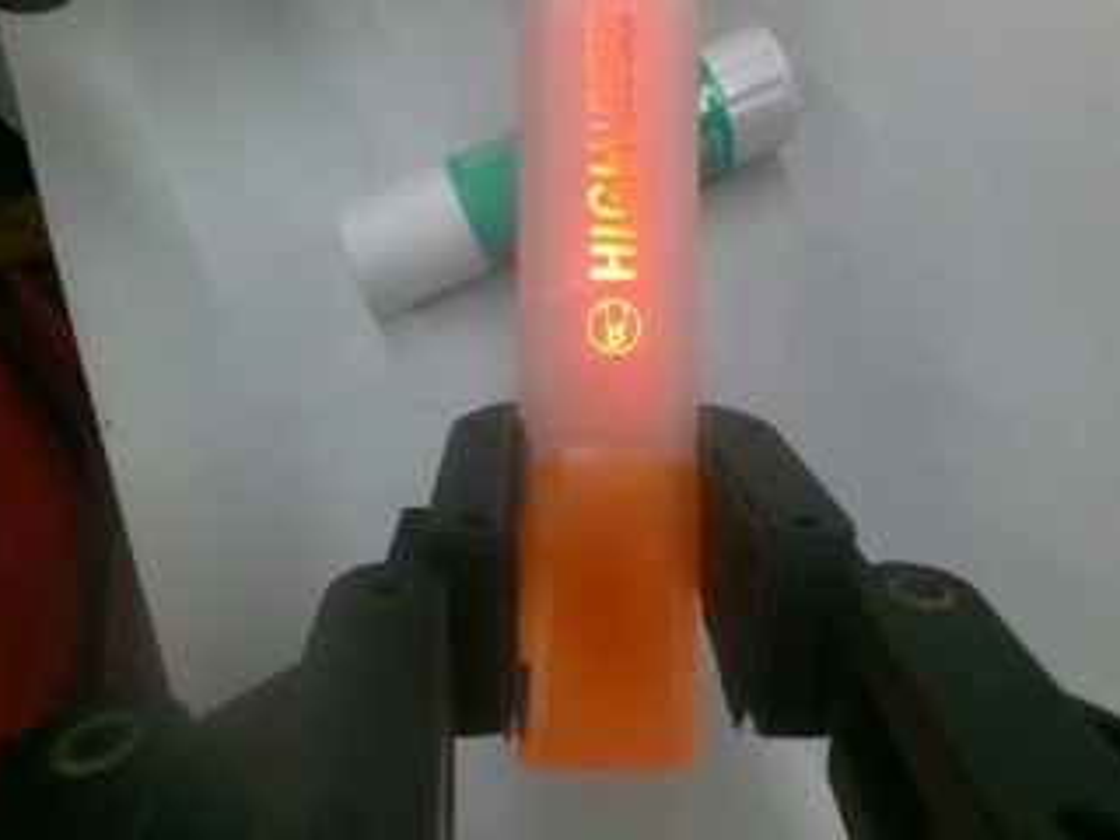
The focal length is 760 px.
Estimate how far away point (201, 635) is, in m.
0.176
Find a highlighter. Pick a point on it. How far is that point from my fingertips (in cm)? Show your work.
Where the fingertips would meet: pixel (598, 463), depth ≈ 11.2 cm
Highlighter: pixel (607, 103), depth ≈ 8.3 cm
Forward = object depth - fingertip depth = 8.3 - 11.2 = -2.9 cm
Right of the fingertips ≈ -0.1 cm
Down from the fingertips ≈ -4.1 cm
Total distance = √(forward² + right² + down²) = √((-2.9)² + (-0.1)² + (-4.1)²) = 5.0 cm
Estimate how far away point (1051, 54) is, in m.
0.164
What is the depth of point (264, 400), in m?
0.184
